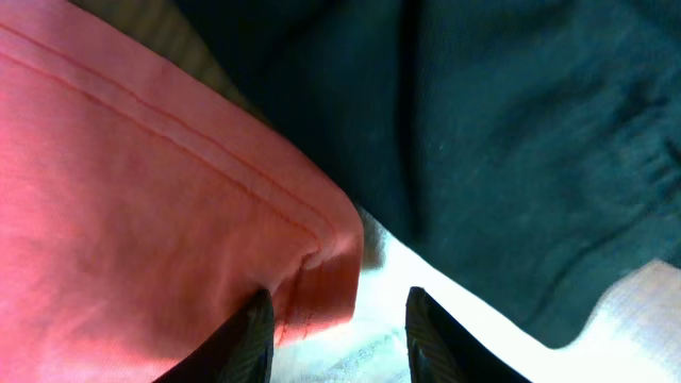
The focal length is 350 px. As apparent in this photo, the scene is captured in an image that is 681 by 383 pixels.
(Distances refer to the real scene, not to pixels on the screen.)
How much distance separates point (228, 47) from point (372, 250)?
70mm

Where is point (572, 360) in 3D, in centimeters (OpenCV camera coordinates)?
(8.8, 6.3, 12.7)

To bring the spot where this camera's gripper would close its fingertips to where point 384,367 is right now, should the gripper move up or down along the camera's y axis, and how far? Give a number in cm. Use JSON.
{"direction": "down", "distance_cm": 2.7}

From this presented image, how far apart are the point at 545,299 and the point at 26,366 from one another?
6.25 inches

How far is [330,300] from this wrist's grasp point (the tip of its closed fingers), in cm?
0.8

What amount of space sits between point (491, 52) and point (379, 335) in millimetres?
91

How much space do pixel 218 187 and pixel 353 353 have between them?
71 mm

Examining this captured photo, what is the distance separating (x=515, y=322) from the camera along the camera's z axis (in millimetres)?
116

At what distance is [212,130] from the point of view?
0.303 feet

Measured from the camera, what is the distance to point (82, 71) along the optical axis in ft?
0.282

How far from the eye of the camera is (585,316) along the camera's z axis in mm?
117

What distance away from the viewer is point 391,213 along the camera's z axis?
9.9 cm

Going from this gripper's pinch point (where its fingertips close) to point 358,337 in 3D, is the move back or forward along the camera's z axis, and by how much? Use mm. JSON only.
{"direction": "forward", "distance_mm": 20}

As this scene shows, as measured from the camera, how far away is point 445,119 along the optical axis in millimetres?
91

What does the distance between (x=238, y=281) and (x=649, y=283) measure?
14.2cm

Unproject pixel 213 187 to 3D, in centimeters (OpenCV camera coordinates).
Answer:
(-3.4, -0.1, 9.5)

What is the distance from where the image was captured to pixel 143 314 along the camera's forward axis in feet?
0.321

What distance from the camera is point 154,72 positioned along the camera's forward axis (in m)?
0.088

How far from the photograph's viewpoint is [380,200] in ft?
0.322

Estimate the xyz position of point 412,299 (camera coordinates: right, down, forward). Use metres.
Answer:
(0.019, 0.028, 0.089)

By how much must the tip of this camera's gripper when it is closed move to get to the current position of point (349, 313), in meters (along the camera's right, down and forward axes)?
(0.004, 0.002, 0.009)
